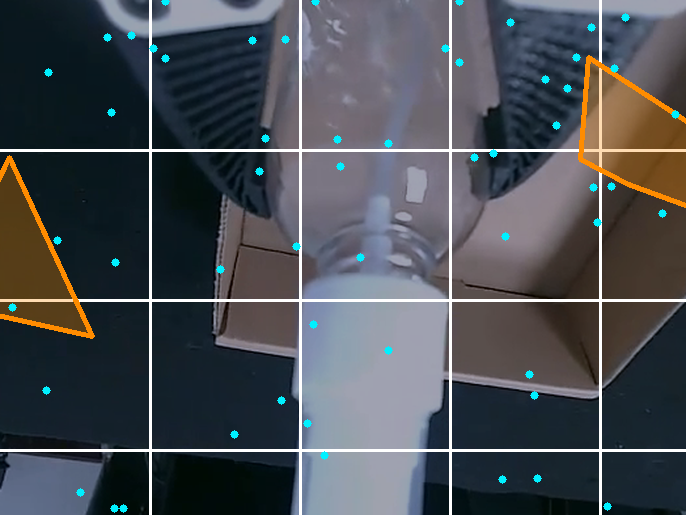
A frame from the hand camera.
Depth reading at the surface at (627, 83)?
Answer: 0.199m.
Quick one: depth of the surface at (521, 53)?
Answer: 0.089m.
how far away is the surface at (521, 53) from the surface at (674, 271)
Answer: 0.146m.
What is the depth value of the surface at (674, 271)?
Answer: 0.201m.
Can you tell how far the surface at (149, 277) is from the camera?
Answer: 0.247m.
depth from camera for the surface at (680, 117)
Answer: 0.207m.
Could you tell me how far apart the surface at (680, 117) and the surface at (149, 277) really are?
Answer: 0.208m.
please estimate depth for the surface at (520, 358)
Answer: 0.231m.
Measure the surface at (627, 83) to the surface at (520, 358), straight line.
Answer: 0.105m.
